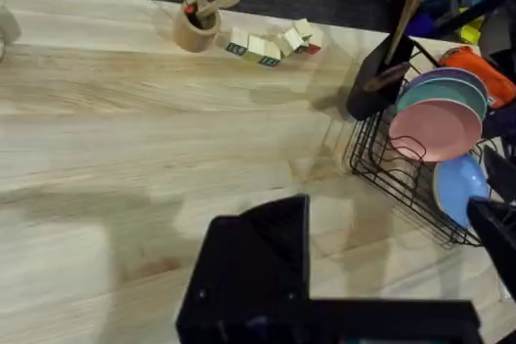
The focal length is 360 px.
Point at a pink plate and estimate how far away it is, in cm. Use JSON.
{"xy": [435, 129], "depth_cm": 72.6}
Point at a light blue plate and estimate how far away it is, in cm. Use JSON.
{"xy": [459, 175], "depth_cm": 82.3}
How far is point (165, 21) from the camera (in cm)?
55.3
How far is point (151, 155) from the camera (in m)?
0.509
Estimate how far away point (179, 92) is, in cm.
54.6
